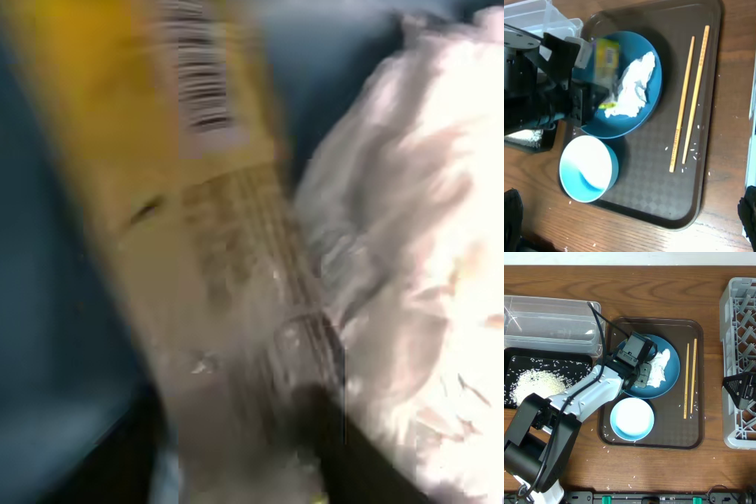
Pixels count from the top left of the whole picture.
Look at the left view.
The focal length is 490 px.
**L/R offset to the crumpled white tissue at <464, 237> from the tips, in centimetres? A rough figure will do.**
5 centimetres right

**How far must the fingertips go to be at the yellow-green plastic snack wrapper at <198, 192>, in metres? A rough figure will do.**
0.04 metres

